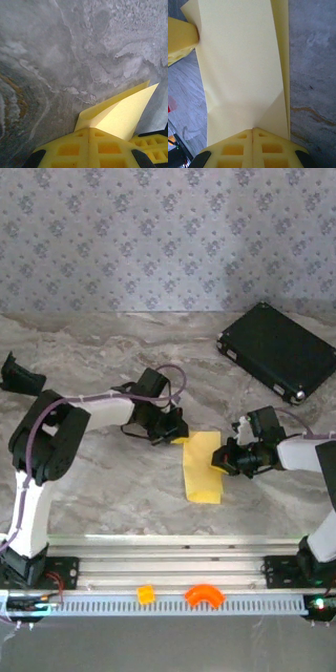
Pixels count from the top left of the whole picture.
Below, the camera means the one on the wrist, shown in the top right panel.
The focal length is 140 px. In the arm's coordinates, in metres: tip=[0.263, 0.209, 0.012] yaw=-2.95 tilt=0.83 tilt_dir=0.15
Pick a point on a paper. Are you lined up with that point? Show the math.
Paper: pixel (244, 70)
Where the gripper would land if lowered vertically: (255, 134)
Gap right in the image ~ -0.006 m
Gap up in the image ~ 0.046 m
Image right, in the arm's axes = (cos(yaw), sin(yaw)) = (cos(-2.95), sin(-2.95)) = (-0.982, -0.190)
Image up, in the arm's axes = (-sin(yaw), cos(yaw)) = (0.190, -0.982)
Move = gap right * image right + gap up * image up = -0.006 * (-0.982, -0.190) + 0.046 * (0.190, -0.982) = (0.015, -0.044) m
Goal = tip + move = (0.263, 0.209) + (0.015, -0.044) = (0.278, 0.165) m
Length of the move = sqrt(0.015**2 + (-0.044)**2) = 0.046 m
Lined up (within 0.02 m)? 0.046 >= 0.02, so no
